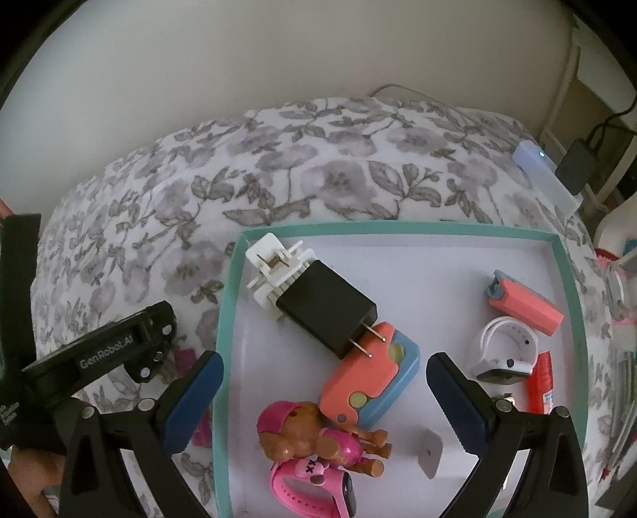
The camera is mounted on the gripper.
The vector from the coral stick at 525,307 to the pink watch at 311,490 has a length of 7.8 inches.
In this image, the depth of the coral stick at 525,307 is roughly 5.1 inches.
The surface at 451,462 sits 3.6 inches from the camera.
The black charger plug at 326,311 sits 5.8 inches from the camera.
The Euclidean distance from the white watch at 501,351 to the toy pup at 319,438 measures 5.9 inches.
